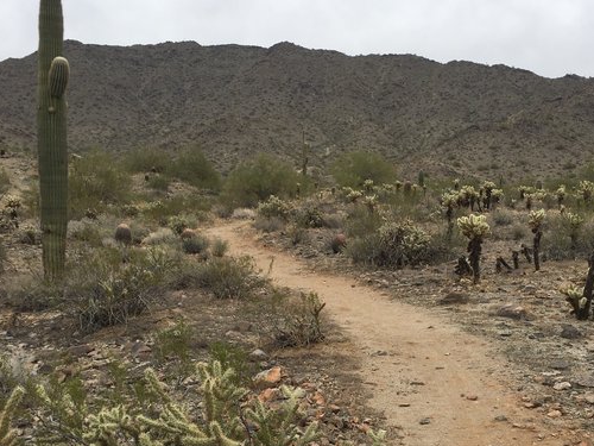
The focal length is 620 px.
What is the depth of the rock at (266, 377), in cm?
597.3
